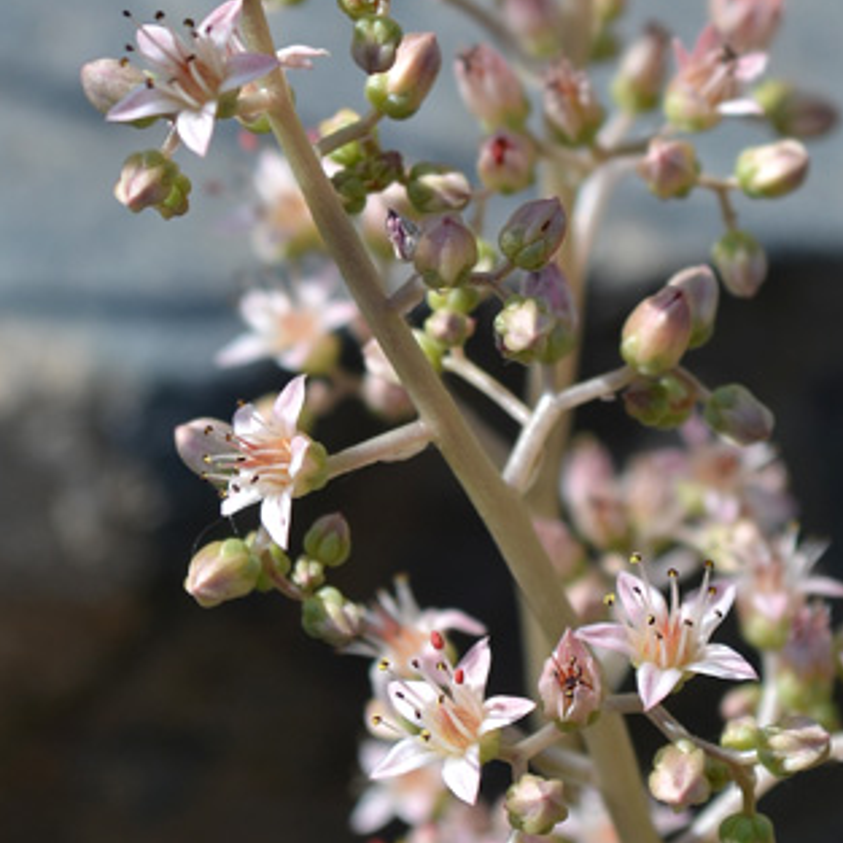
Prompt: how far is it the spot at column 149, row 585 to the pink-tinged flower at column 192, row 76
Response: About 0.121 meters, straight-line.

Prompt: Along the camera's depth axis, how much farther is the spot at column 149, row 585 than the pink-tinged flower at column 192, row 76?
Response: Just about 0.113 meters.

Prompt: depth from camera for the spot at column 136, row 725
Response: The camera is 0.354 meters from the spot at column 136, row 725.

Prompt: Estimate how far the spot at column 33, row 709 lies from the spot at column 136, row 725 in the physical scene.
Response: Just about 0.009 meters.

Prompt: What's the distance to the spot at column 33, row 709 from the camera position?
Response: Around 0.351 meters.

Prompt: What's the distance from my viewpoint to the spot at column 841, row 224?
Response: Approximately 0.367 meters.

